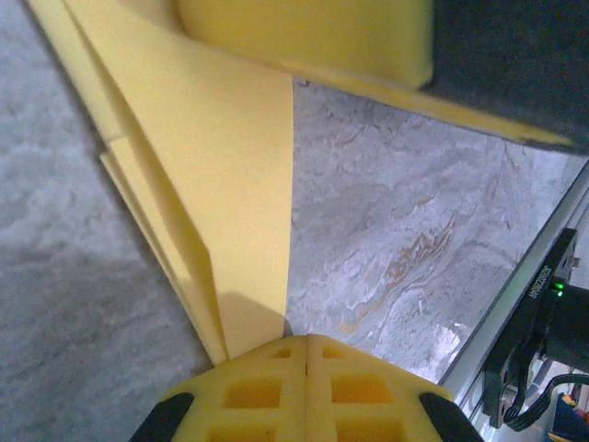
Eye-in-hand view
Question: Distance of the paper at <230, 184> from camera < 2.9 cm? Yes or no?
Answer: No.

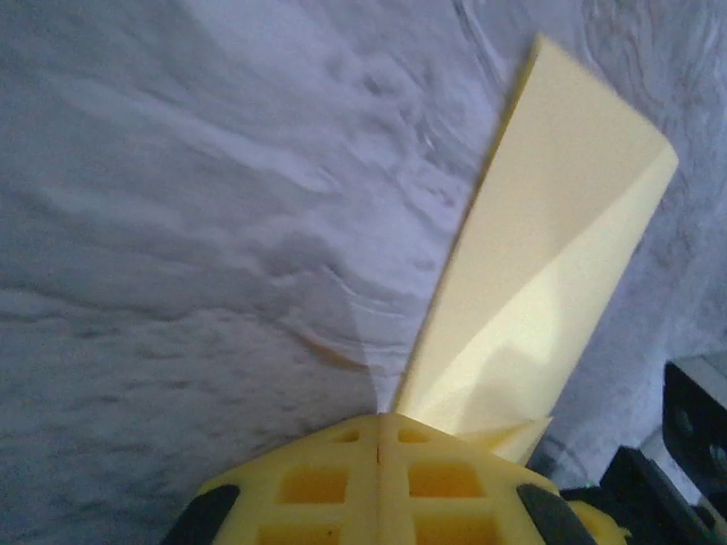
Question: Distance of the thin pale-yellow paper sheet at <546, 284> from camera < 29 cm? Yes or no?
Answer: Yes.

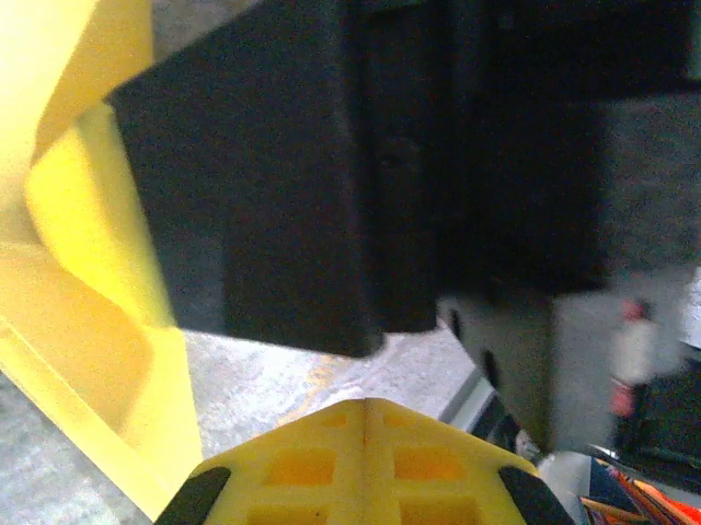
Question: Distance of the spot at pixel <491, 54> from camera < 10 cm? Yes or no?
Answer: Yes.

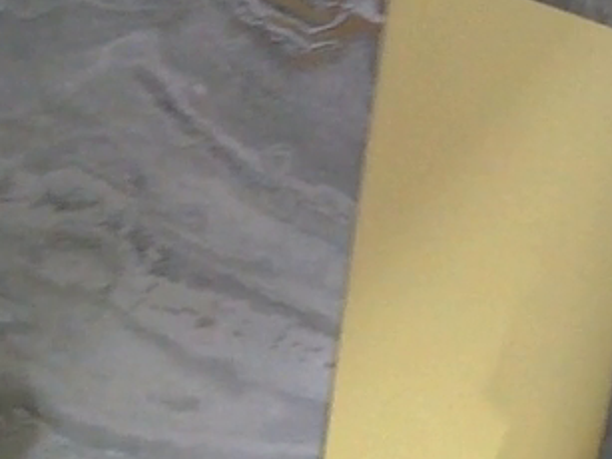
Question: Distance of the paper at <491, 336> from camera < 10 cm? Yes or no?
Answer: No.

